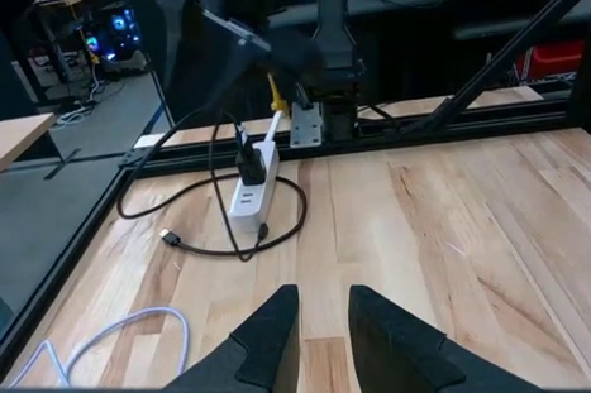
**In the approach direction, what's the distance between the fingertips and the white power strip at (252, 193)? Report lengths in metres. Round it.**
0.43 metres.

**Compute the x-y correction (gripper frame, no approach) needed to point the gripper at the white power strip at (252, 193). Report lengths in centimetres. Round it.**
Left: 6 centimetres, down: 8 centimetres.

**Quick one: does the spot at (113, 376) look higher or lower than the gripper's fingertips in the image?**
Lower.

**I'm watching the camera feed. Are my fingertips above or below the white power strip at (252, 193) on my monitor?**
Below.

